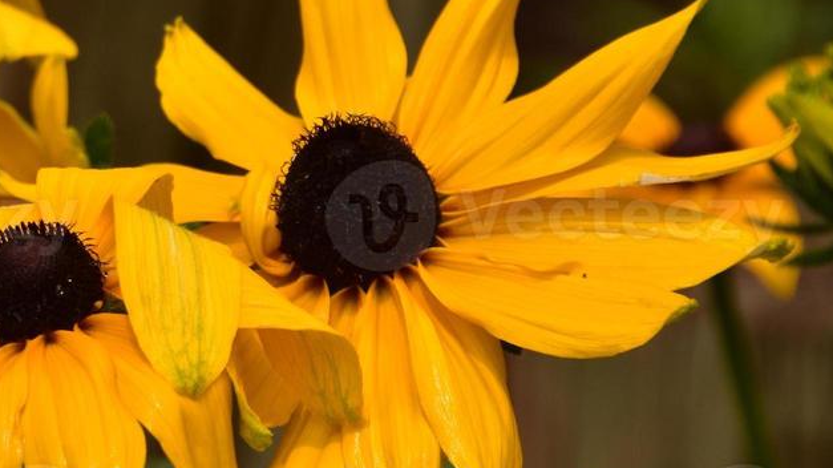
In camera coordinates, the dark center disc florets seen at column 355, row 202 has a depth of twelve inches.
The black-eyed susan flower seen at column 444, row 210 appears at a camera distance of twelve inches.
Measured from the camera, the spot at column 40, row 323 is twelve inches away.
